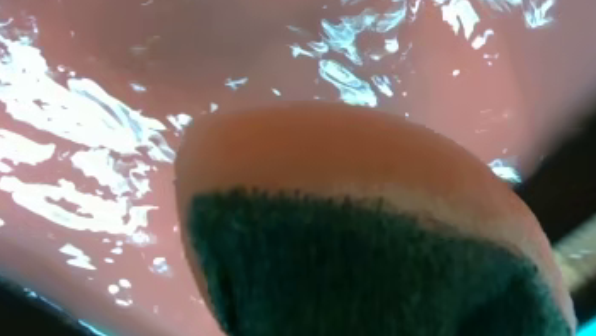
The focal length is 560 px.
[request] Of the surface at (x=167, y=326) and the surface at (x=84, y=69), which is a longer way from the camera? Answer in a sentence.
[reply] As for the surface at (x=167, y=326) and the surface at (x=84, y=69), the farther away is the surface at (x=167, y=326).
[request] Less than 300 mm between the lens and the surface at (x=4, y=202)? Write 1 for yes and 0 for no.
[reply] 1
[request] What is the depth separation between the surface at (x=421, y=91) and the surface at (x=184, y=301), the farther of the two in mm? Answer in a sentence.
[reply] The surface at (x=184, y=301) sits deeper in the scene than the surface at (x=421, y=91), by 47 mm.
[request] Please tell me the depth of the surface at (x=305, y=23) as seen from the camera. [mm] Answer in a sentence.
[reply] The distance between the lens and the surface at (x=305, y=23) is 173 mm.
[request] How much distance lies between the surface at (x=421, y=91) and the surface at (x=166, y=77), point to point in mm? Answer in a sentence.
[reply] In the real scene, the surface at (x=421, y=91) and the surface at (x=166, y=77) are separated by 84 mm, point to point.
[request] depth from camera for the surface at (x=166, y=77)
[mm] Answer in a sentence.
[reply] The camera sees the surface at (x=166, y=77) at a depth of 182 mm.
